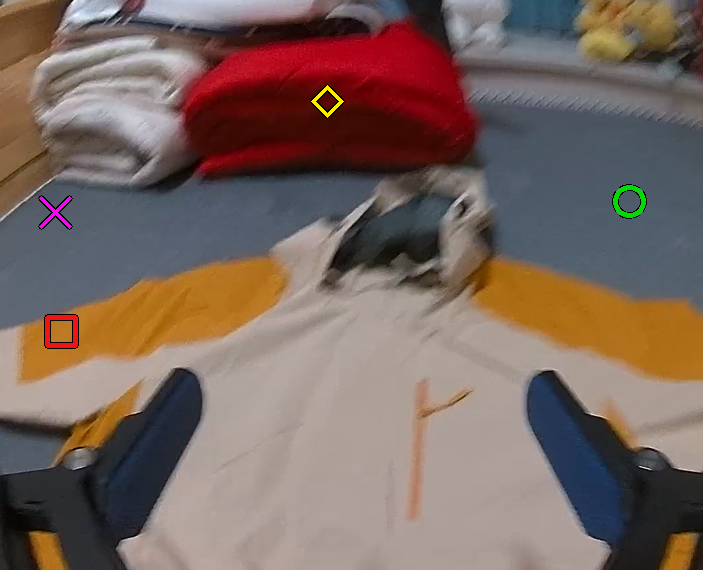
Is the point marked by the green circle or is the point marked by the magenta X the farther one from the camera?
point marked by the magenta X
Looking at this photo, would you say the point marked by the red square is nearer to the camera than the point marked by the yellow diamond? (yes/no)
yes
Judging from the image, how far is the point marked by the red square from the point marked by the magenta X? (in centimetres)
55.2
